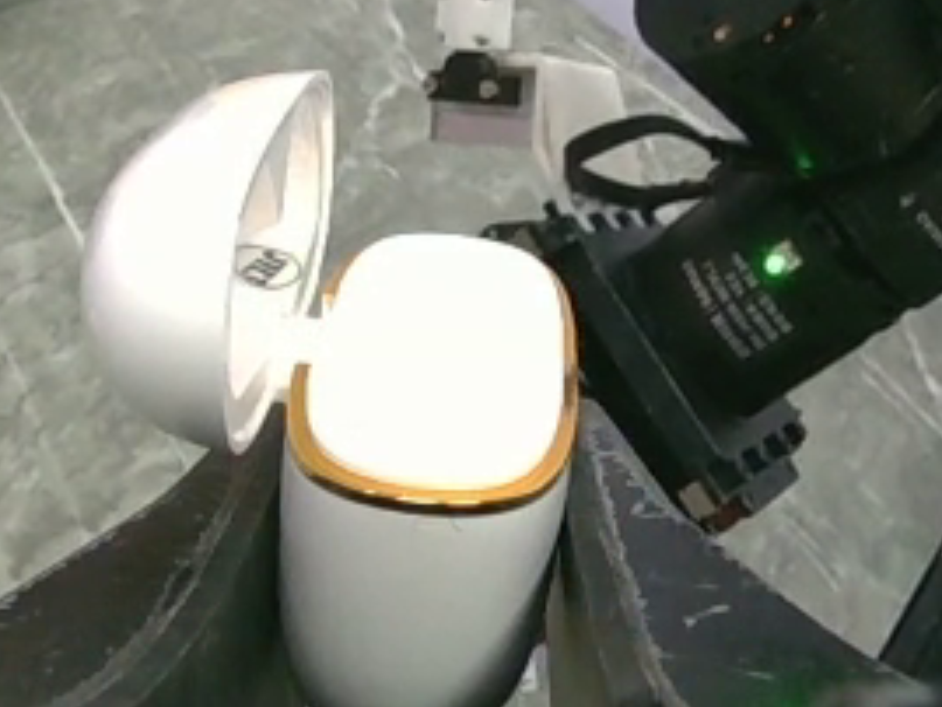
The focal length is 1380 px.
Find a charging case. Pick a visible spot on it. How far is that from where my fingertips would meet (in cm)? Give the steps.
Where the fingertips would meet: at (441, 423), depth ≈ 14.9 cm
Charging case: at (418, 376), depth ≈ 11.0 cm
Ahead = object depth - fingertip depth = 11.0 - 14.9 = -3.9 cm
Right of the fingertips ≈ 0.0 cm
Down from the fingertips ≈ -0.8 cm
Distance = sqrt(ahead^2 + right^2 + down^2) = sqrt((-3.9)^2 + 0.0^2 + (-0.8)^2) = 4.0 cm
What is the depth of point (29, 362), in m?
0.44
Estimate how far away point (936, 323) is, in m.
0.71
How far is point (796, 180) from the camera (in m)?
0.33
